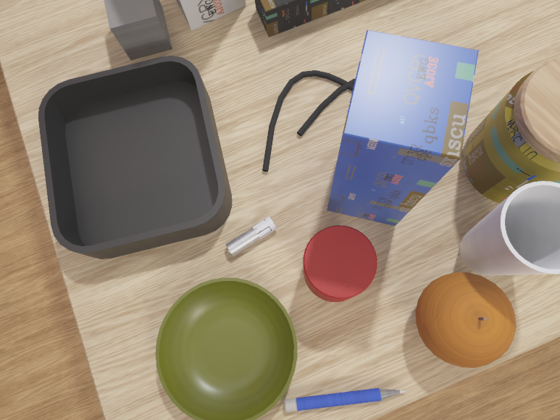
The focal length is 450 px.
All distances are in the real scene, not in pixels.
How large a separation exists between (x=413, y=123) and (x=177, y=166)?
0.885ft

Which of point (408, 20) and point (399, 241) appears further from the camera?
point (408, 20)

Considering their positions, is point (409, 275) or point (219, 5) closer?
point (409, 275)

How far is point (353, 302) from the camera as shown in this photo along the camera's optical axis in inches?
16.52

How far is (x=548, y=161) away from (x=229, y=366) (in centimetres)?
31.3

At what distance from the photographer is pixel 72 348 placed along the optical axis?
1075mm

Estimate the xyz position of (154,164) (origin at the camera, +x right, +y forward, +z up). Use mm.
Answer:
(-129, 460, 46)

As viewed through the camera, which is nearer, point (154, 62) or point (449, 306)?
point (449, 306)

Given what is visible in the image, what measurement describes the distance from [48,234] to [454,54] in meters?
1.132

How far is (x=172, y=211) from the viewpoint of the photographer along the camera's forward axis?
44.7 cm

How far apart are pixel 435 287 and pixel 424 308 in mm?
20

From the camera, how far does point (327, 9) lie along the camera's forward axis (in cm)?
48.3

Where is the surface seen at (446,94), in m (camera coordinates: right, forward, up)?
(0.097, 0.262, 0.067)

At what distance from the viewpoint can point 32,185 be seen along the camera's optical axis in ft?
3.875

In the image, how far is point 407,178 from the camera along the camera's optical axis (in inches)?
11.90

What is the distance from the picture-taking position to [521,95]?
33.1cm

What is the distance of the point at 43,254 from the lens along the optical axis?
113.5cm
